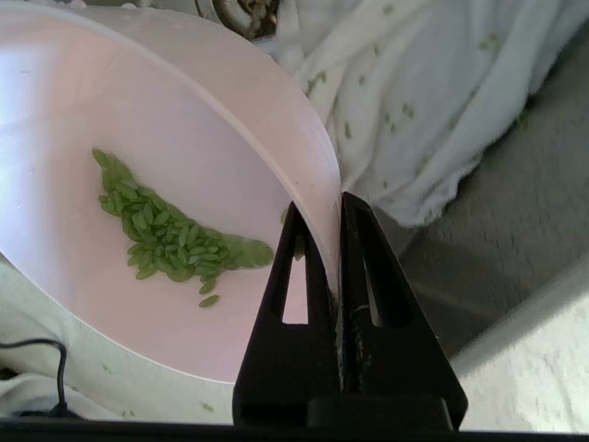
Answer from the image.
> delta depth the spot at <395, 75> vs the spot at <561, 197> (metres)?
0.109 m
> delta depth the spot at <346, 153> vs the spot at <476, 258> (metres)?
0.092 m
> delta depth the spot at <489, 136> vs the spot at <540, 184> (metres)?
0.078 m
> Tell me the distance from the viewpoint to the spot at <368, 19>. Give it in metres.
0.321 m
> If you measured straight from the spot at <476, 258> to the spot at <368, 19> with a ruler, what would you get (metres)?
0.209 m
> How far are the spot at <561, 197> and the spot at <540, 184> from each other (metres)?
0.028 m
